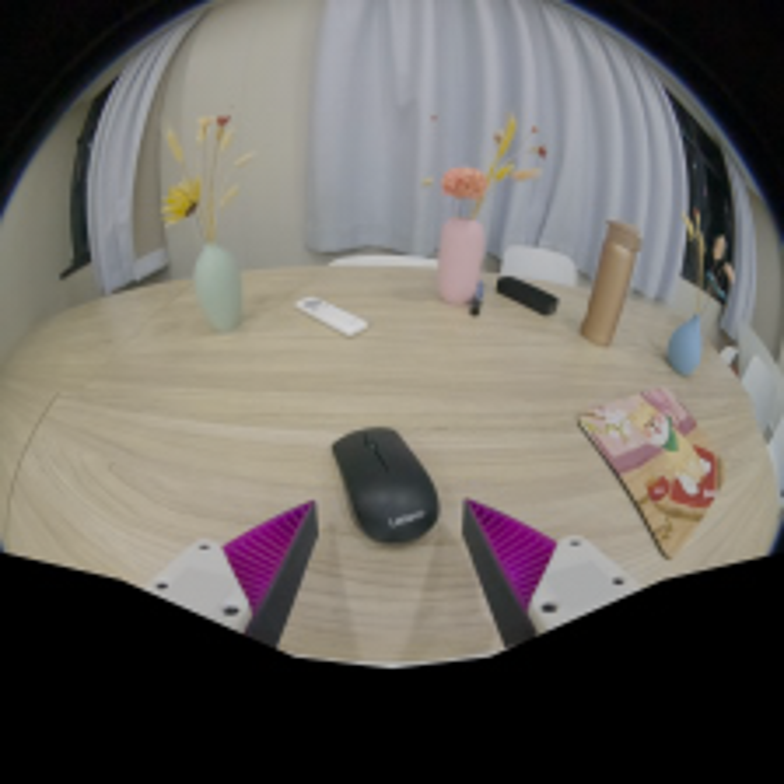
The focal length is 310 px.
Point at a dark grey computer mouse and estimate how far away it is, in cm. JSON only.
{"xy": [383, 481], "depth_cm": 20.0}
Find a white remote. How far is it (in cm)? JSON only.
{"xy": [330, 316], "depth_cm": 43.2}
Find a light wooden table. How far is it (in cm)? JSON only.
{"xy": [211, 439], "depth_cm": 25.4}
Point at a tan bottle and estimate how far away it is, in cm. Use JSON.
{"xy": [610, 288], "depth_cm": 36.7}
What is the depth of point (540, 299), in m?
0.489
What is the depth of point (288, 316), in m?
0.451
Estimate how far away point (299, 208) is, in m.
0.902
